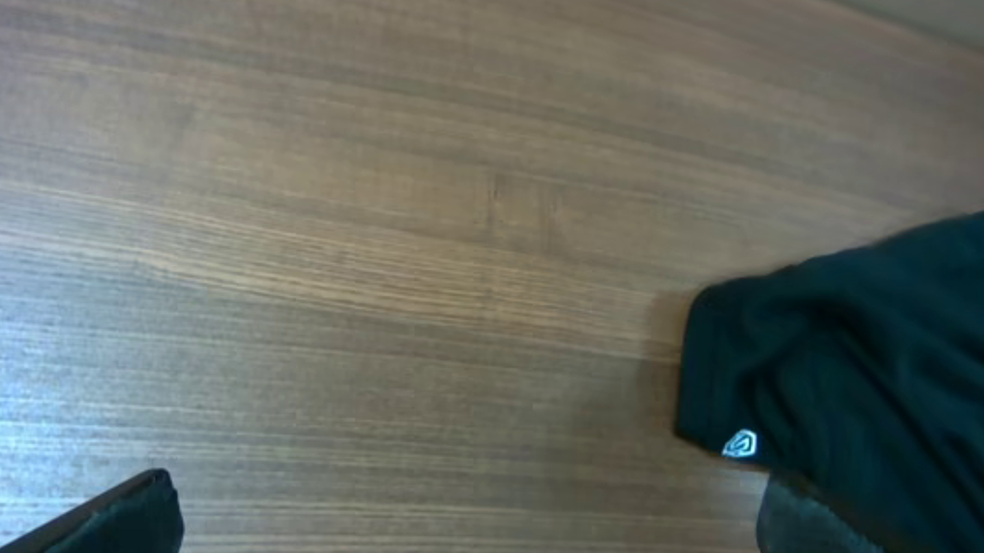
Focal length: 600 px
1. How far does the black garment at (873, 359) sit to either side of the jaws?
right by 23.3 cm
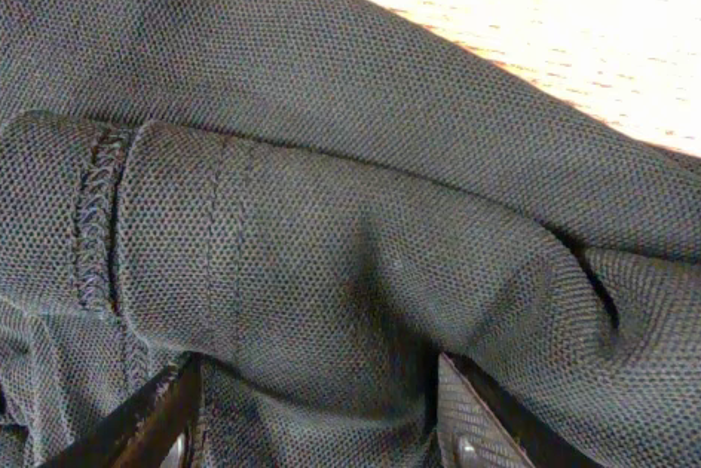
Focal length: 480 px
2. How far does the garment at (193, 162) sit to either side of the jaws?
left by 2.5 cm
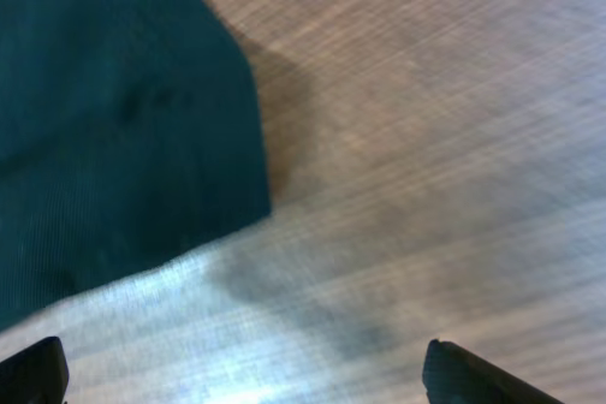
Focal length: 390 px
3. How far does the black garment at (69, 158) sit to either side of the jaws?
left by 6.3 cm
